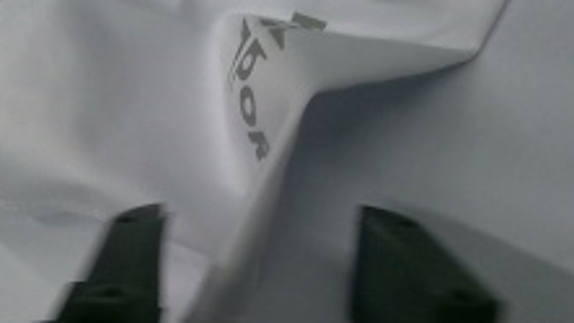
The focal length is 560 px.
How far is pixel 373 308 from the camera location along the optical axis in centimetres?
9.0

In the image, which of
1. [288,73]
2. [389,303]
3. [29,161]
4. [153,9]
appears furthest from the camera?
[153,9]

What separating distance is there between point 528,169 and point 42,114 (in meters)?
0.105

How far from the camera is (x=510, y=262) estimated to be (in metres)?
0.112

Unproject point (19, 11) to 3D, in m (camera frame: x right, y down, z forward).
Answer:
(-0.071, -0.040, 0.143)

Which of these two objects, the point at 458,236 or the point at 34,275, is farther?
the point at 34,275

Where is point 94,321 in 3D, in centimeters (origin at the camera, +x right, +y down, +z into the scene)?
(-2.5, 2.0, 6.8)

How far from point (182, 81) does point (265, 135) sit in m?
0.037

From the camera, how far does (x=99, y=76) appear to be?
13.2 cm

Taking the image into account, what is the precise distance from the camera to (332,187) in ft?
0.423

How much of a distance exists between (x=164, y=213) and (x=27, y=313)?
72mm

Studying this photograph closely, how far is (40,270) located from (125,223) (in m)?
0.068

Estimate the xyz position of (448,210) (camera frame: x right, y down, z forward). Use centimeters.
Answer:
(3.2, 1.0, 12.0)

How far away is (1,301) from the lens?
145mm

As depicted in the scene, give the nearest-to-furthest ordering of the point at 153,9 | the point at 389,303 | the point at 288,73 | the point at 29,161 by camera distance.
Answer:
1. the point at 389,303
2. the point at 288,73
3. the point at 29,161
4. the point at 153,9

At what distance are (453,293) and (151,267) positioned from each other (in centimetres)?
4.1

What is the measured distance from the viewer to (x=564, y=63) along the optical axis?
12.4 centimetres

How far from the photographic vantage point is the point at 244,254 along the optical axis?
0.110 meters

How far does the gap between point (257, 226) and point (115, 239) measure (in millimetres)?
32

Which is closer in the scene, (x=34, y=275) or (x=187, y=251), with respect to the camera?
(x=187, y=251)

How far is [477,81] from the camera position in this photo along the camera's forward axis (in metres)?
0.128

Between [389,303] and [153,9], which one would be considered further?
[153,9]

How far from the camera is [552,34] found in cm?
12.7
